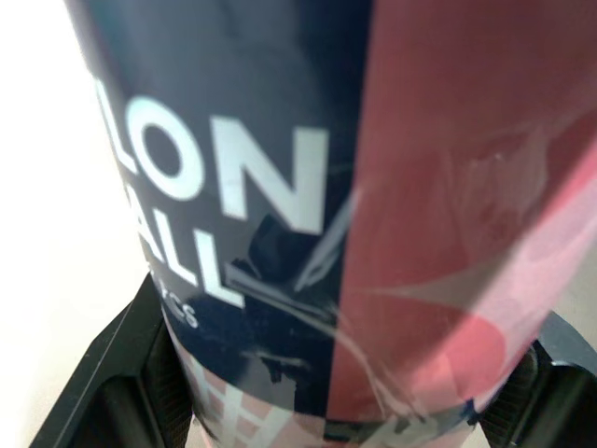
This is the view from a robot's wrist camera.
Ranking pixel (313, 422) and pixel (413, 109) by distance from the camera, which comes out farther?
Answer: pixel (313, 422)
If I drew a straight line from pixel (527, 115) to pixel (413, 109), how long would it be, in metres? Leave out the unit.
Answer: 0.012
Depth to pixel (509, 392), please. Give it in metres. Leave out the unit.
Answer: 0.065
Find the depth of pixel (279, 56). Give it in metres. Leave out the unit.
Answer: 0.035
